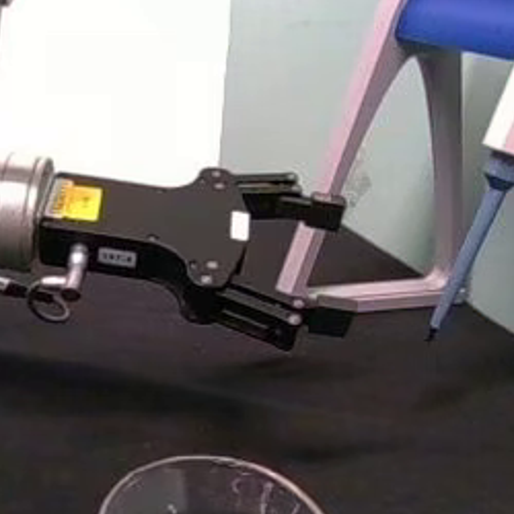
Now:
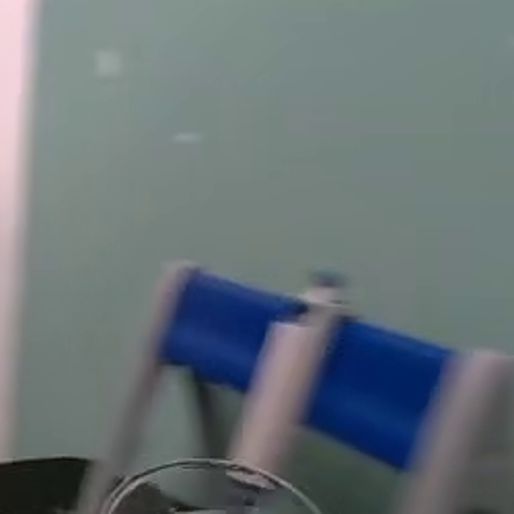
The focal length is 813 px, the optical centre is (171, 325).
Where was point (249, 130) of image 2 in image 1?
out of view
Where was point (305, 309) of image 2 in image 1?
out of view
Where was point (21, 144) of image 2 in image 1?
out of view
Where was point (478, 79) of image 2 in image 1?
out of view
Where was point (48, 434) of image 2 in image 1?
hidden
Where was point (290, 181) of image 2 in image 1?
out of view
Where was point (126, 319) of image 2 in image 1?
[349, 44]
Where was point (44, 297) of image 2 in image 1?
[255, 39]
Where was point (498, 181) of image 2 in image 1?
out of view
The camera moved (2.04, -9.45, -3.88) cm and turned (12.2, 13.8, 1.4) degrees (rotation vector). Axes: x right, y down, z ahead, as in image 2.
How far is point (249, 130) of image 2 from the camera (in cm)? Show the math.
Match in image 1: out of view, so can't triangulate
Depth by eye ≈ 70.1 cm
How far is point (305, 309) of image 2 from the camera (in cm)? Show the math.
Match in image 1: out of view, so can't triangulate
Depth by eye ≈ 47.1 cm
